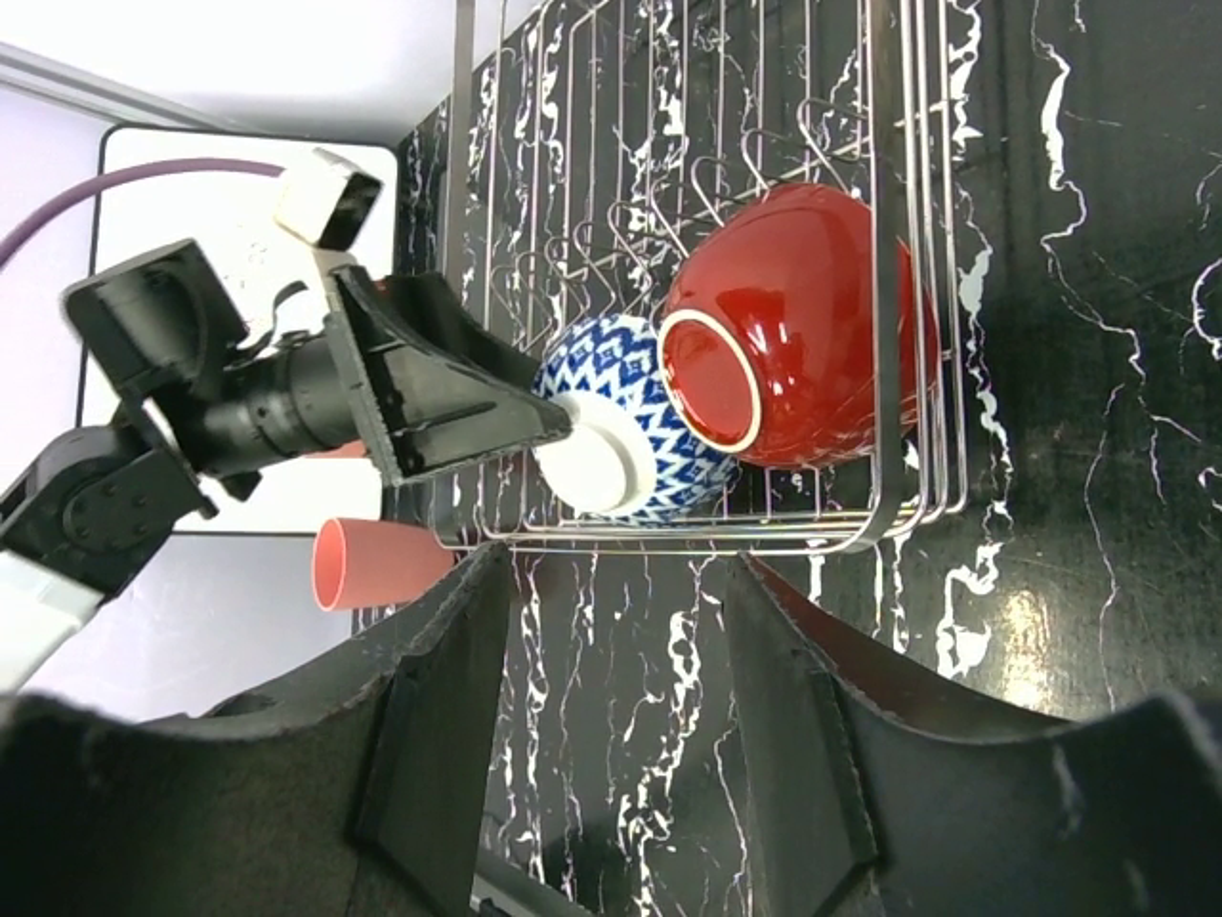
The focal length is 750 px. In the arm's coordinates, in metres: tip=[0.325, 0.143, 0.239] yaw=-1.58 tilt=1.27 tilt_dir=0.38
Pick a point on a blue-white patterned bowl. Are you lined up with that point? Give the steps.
Blue-white patterned bowl: pixel (634, 467)
Going straight down, the gripper lands at: (1064, 587)
Error right in the picture ≈ -0.144 m
Error up in the picture ≈ 0.061 m
Picture right, in the arm's axes = (cos(yaw), sin(yaw)) = (cos(-1.58), sin(-1.58)) = (-0.009, -1.000)
Picture up, in the arm's axes = (-sin(yaw), cos(yaw)) = (1.000, -0.009)
Move = error right * picture right + error up * picture up = -0.144 * (-0.009, -1.000) + 0.061 * (1.000, -0.009) = (0.062, 0.143) m
Goal = tip + move = (0.325, 0.143) + (0.062, 0.143) = (0.387, 0.286) m
Distance to move = sqrt(0.062^2 + 0.143^2) = 0.156 m
Lined up (within 0.02 m)? 0.156 >= 0.02, so no
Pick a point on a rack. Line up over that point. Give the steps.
Rack: pixel (753, 106)
Going straight down, the gripper lands at: (1064, 587)
Error right in the picture ≈ -0.130 m
Error up in the picture ≈ 0.285 m
Picture right, in the arm's axes = (cos(yaw), sin(yaw)) = (cos(-1.58), sin(-1.58)) = (-0.009, -1.000)
Picture up, in the arm's axes = (-sin(yaw), cos(yaw)) = (1.000, -0.009)
Move = error right * picture right + error up * picture up = -0.130 * (-0.009, -1.000) + 0.285 * (1.000, -0.009) = (0.286, 0.127) m
Goal = tip + move = (0.325, 0.143) + (0.286, 0.127) = (0.611, 0.270) m
Distance to move = sqrt(0.286^2 + 0.127^2) = 0.313 m
Already lined up (within 0.02 m)? 0.313 >= 0.02, so no
